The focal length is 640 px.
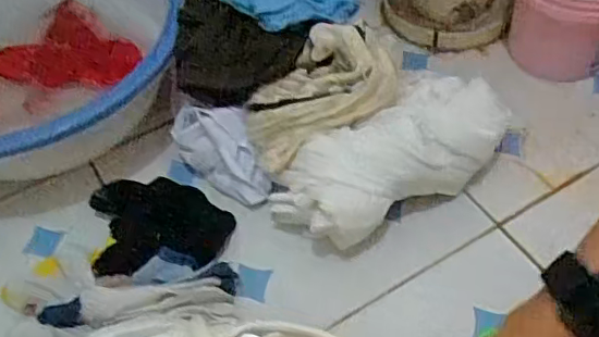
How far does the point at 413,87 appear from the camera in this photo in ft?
1.949

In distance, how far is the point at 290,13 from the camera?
1.904 ft

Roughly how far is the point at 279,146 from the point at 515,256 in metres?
0.236

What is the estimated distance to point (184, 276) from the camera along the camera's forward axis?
1.774ft

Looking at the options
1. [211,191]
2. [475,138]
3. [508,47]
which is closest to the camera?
[475,138]

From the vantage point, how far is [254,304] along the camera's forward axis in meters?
0.554

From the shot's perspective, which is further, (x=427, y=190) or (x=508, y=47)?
(x=508, y=47)

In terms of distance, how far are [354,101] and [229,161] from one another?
139 mm

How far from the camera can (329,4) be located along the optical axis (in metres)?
0.615

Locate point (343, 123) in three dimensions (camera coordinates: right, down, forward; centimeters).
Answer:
(4.0, -4.1, 57.4)

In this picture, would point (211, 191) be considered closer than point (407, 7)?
Yes

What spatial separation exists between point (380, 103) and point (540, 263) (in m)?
0.205

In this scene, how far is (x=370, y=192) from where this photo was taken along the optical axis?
1.782 feet

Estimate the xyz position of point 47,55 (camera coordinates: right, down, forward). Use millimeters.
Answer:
(-282, -126, 714)

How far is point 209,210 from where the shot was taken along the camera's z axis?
1.977ft

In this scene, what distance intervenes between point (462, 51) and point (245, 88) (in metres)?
0.274

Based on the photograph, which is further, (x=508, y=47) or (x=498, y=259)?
(x=508, y=47)

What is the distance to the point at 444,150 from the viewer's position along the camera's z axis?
563mm

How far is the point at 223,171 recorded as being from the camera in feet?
2.051

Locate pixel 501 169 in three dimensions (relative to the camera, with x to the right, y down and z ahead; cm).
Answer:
(20.2, 0.1, 63.8)

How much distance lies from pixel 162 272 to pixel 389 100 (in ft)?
0.807

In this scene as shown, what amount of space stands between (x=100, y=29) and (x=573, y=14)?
526mm

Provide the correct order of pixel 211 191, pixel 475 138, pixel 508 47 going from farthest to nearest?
pixel 508 47 > pixel 211 191 > pixel 475 138
